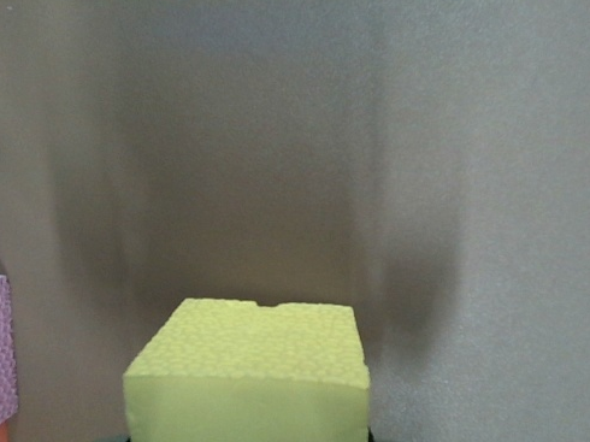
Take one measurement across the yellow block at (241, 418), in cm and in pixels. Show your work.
True size ≈ 5.9 cm
Opposite edges: (128, 418), (367, 418)
Size in the image = 367 − 128 = 239 px
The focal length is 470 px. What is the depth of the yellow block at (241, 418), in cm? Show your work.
Distance = focal length × true size ÷ size in the image = 470 × 5.9 ÷ 239 = 11.6 cm
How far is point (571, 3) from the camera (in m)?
0.137
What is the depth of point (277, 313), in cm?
15.2
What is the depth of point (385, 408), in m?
0.170
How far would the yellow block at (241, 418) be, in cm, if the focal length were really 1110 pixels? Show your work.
Distance = focal length × true size ÷ size in the image = 1110 × 5.9 ÷ 239 = 27.4 cm
